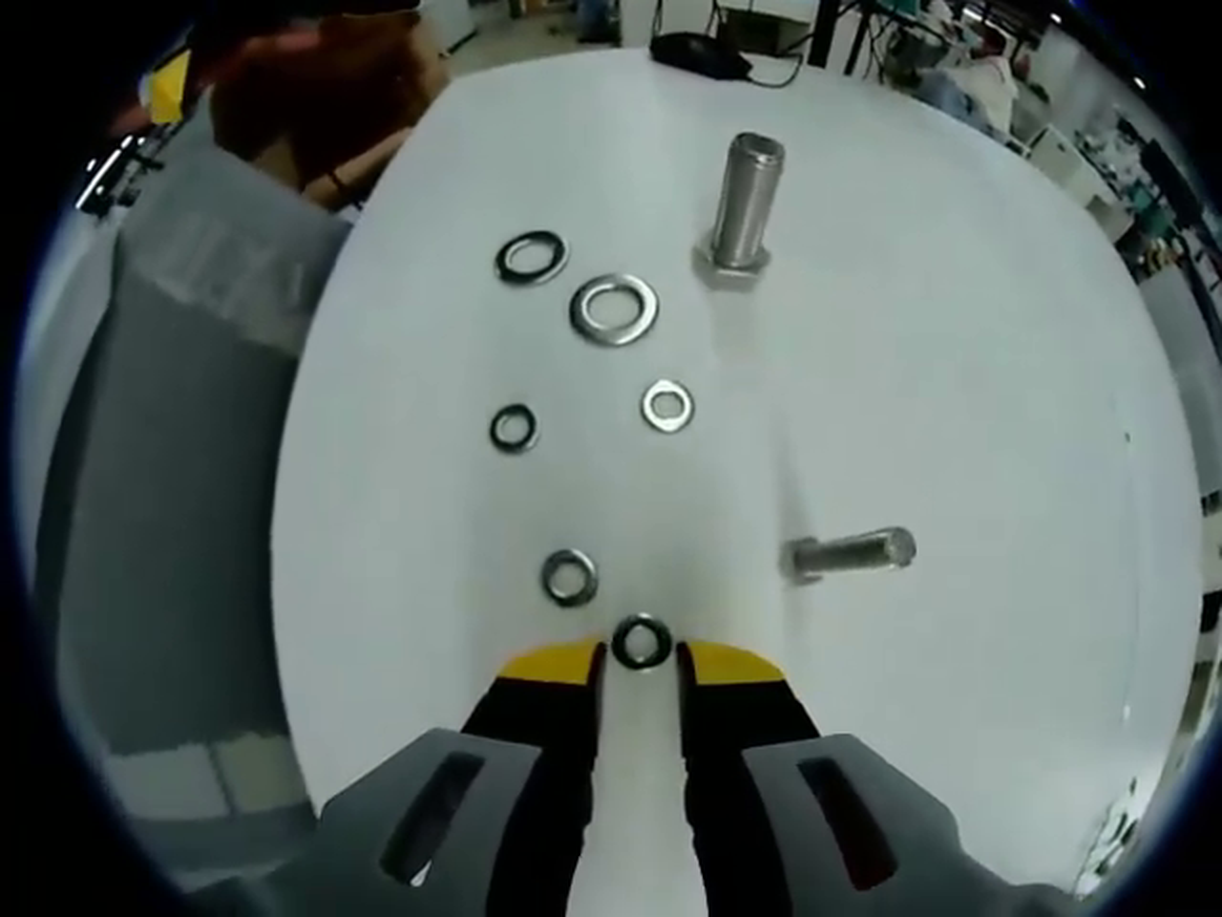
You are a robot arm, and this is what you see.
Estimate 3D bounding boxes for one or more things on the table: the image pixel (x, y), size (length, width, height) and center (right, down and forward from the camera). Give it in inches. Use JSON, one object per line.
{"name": "silver metal bolt", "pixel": [804, 560], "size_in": [0.5, 0.4, 2.4], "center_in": [2.4, 1.0, 3.8]}

